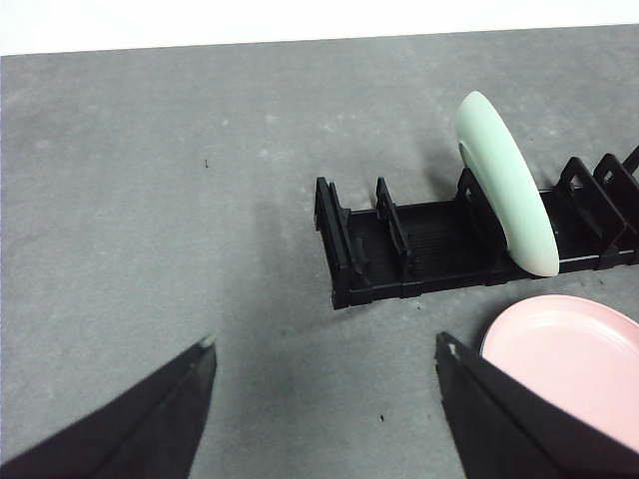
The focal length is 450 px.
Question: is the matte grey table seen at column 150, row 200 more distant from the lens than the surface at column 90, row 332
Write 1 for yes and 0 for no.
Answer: 1

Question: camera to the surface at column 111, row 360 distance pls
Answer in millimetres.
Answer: 427 millimetres.

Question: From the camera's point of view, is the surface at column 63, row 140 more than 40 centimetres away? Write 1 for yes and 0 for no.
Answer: 1

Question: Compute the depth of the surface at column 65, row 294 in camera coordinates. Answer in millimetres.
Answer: 465 millimetres.

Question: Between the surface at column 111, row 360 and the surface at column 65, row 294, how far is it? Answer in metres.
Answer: 0.09 metres.

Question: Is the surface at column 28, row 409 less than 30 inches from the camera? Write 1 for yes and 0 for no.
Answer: 1

